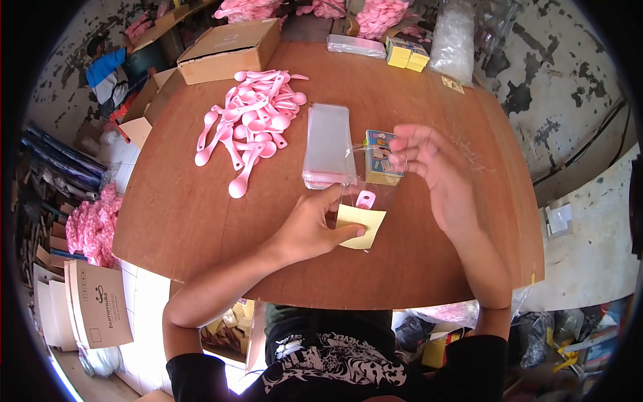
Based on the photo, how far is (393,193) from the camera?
0.378 m

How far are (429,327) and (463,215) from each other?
1210 mm

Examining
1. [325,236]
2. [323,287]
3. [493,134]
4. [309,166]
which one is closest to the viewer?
[325,236]

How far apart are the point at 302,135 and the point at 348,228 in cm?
23.3

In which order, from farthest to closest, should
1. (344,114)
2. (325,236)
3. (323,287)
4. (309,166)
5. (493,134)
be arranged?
(493,134) > (344,114) > (309,166) > (323,287) > (325,236)

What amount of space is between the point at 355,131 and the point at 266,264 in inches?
12.46

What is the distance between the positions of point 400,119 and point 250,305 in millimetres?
920

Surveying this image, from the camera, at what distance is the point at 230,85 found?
44.5cm

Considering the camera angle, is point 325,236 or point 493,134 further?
point 493,134

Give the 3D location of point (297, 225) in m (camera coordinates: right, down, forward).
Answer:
(-0.040, 0.022, 0.249)

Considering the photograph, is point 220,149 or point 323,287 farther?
point 220,149

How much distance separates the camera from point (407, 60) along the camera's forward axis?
0.522 meters

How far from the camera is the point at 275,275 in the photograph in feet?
1.027

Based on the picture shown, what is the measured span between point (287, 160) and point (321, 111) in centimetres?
12.9

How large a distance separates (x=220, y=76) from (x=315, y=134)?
37.3 cm

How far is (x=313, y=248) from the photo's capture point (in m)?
0.250

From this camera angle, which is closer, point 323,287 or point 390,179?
point 323,287

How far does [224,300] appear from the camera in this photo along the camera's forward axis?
24.6 centimetres

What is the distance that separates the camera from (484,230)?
14.82 inches

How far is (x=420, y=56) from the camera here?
1.606 ft

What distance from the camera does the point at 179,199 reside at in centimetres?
33.2

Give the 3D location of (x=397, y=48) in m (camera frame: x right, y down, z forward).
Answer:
(0.207, -0.491, 0.483)

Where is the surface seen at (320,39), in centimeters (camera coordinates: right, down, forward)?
(-3.6, -61.3, 57.9)
